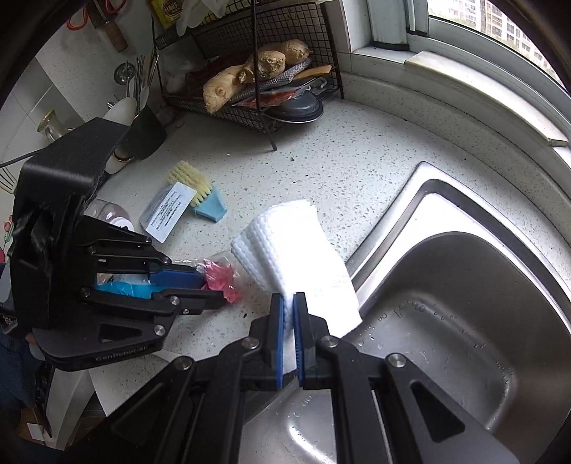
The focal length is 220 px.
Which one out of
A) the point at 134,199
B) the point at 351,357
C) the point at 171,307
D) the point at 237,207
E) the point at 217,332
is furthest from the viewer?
the point at 134,199

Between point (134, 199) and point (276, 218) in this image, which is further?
point (134, 199)

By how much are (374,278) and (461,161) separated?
155mm

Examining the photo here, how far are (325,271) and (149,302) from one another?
0.095 m

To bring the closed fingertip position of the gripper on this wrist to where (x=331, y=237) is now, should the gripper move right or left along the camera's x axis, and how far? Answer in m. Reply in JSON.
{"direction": "right", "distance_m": 0.031}

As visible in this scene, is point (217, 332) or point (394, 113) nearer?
point (217, 332)

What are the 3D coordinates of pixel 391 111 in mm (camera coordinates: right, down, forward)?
(120, -148, 194)

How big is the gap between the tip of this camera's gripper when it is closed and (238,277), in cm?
4.7

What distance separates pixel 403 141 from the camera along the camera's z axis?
0.177 metres

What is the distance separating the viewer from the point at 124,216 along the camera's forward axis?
0.204 metres

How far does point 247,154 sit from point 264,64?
0.335 ft

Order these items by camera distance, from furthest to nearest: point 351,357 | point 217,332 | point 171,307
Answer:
point 217,332 → point 171,307 → point 351,357

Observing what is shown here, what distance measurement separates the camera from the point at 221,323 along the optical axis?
14.7 centimetres

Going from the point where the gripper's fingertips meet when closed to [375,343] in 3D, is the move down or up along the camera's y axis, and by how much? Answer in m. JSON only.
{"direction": "down", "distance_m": 0.098}

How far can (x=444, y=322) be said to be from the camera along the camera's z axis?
0.226m

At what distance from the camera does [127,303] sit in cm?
8.6

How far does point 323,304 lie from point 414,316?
22.2 centimetres

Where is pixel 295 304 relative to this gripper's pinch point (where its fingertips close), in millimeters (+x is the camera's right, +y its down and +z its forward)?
(3, -8, -31)

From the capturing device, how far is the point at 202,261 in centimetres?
17.3

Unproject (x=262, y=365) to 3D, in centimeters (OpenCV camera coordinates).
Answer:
(-0.8, 4.2, 6.6)

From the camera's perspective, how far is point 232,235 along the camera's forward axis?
0.176m

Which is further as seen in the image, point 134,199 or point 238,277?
point 134,199

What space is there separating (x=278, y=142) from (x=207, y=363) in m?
0.212

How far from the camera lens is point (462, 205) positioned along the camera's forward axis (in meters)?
0.137

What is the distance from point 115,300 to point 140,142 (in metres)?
0.311

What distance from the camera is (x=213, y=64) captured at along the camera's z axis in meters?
0.244

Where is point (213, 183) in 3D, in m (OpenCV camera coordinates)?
(-0.075, -0.061, 0.211)
